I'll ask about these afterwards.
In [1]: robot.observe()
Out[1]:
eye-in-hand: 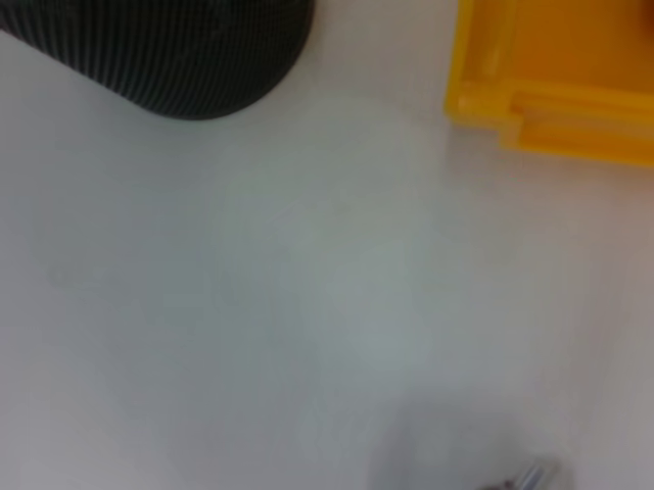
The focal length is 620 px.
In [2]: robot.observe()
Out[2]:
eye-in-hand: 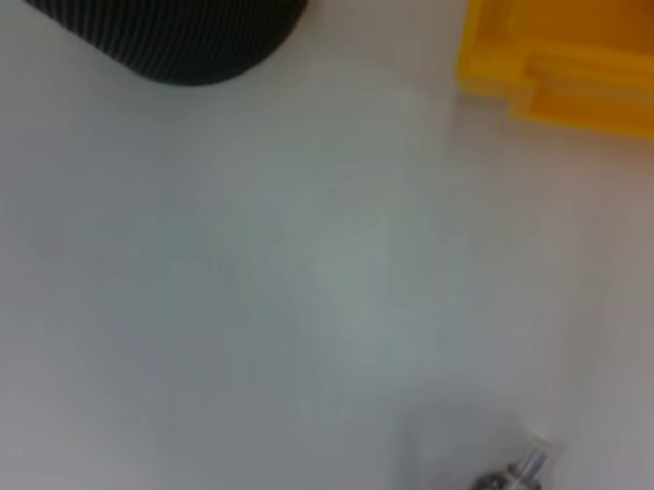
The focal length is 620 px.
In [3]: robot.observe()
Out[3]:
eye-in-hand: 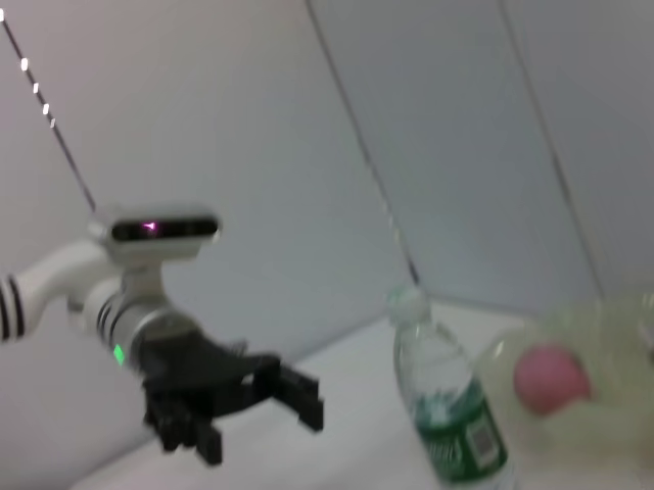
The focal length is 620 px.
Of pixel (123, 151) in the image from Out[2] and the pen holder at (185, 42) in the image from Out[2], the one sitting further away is pixel (123, 151) in the image from Out[2].
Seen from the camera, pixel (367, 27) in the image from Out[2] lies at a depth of 0.192 m.
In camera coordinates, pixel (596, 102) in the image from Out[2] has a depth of 0.147 m.
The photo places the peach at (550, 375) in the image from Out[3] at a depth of 0.517 m.
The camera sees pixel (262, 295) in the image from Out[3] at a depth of 0.925 m.
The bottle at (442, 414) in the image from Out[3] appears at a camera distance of 0.440 m.
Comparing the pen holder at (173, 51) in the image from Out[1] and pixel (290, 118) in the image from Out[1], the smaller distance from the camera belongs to the pen holder at (173, 51) in the image from Out[1].
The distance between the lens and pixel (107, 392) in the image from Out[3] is 0.850 m.
